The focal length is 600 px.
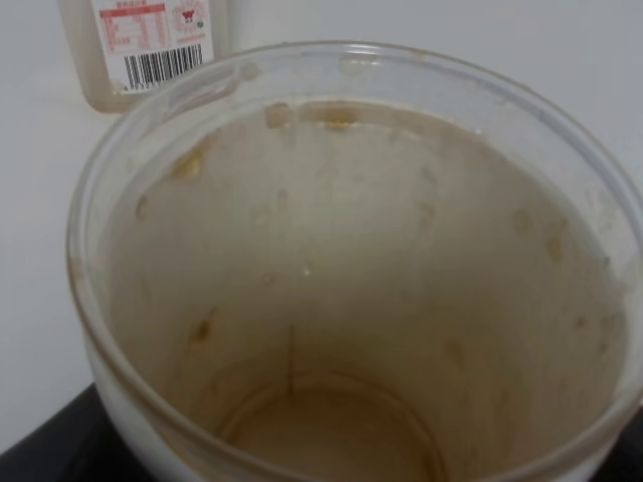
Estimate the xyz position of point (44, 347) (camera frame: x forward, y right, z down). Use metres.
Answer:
(0.165, -0.074, 0.028)

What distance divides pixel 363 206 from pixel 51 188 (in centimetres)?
11.5

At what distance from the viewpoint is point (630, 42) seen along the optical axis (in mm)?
322

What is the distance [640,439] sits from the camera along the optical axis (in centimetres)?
9.2

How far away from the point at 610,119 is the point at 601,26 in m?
0.089

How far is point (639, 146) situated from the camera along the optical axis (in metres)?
0.261

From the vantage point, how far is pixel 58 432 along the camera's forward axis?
92 millimetres

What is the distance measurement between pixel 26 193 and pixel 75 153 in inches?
0.96

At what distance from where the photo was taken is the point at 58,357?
6.43 inches

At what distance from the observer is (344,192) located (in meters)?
0.146

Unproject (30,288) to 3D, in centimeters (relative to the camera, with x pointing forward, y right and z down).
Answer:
(17.7, -8.3, 1.3)

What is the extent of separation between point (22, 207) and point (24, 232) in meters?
0.011

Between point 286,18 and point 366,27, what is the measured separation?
0.039 m

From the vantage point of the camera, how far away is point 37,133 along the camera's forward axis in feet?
0.725

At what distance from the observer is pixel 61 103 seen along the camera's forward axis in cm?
23.4

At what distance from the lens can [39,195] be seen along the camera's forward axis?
0.661 ft

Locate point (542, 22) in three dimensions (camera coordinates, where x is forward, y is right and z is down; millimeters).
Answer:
(325, 119, -118)

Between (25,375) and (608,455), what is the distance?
13.7 cm
